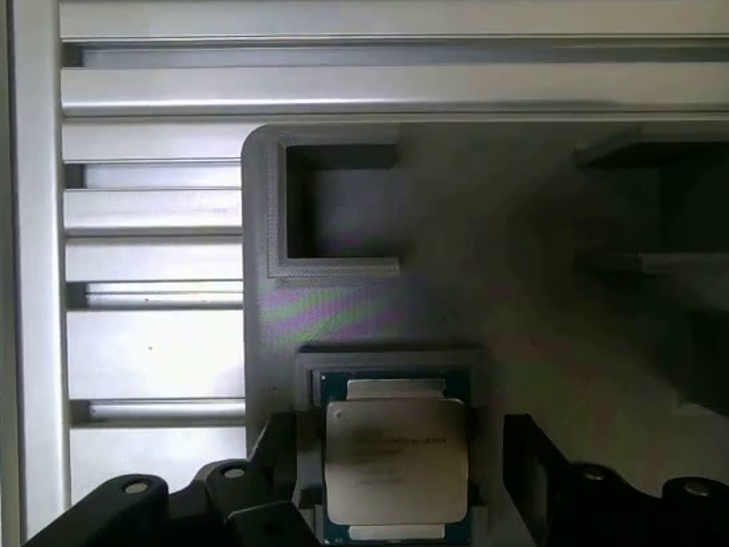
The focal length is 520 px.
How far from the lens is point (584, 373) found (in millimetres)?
167

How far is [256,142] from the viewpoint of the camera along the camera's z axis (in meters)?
0.16

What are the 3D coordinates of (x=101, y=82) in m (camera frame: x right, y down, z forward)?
(-0.086, -0.063, 0.167)

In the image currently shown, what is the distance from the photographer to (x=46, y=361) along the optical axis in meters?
0.17

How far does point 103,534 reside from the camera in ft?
0.28

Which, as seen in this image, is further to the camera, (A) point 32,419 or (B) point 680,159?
(A) point 32,419

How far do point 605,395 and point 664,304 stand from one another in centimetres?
3.5

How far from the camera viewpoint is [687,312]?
16.6 centimetres

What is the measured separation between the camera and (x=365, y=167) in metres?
0.16

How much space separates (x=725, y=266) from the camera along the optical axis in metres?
0.13

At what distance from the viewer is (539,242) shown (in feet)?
0.54

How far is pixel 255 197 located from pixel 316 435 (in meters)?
0.08

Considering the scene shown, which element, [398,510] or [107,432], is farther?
[107,432]

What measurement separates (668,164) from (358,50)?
0.10 meters

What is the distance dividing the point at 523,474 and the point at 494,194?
83 millimetres

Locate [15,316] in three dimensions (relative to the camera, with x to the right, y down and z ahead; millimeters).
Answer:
(-117, 14, 172)

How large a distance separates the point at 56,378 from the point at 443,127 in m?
0.15

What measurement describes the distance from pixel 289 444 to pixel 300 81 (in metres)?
0.11

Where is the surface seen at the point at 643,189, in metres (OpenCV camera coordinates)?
(0.089, -0.027, 0.165)

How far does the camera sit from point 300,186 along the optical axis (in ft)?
0.50
